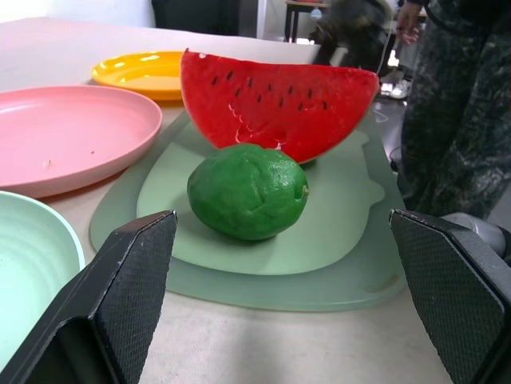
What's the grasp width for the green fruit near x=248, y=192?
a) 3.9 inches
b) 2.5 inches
b
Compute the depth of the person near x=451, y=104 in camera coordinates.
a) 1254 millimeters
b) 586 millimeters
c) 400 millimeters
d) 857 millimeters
d
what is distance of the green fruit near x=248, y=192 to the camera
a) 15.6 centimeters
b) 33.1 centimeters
a
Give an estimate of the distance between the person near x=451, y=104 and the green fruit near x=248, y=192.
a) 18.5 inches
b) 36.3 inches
b
